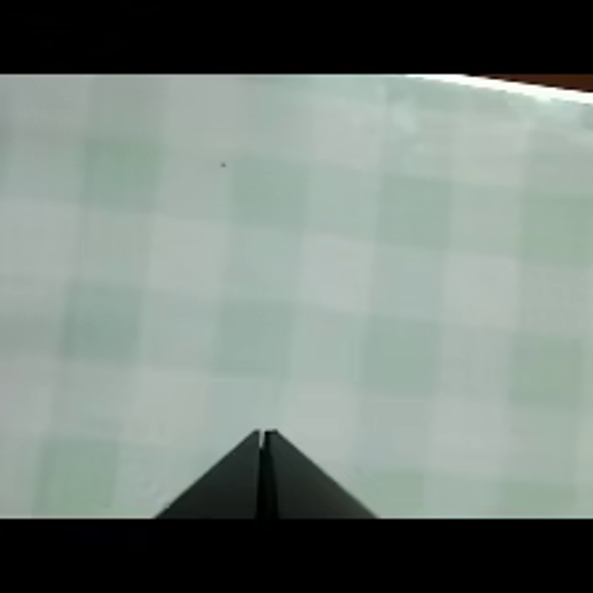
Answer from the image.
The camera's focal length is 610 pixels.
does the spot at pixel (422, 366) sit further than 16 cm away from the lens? Yes
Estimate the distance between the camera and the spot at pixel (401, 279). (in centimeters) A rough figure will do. Approximately 33 cm
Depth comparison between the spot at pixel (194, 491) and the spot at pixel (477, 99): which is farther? The spot at pixel (477, 99)
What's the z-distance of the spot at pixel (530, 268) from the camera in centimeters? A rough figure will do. Approximately 34 cm
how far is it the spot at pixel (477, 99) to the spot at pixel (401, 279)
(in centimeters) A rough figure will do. Approximately 12 cm
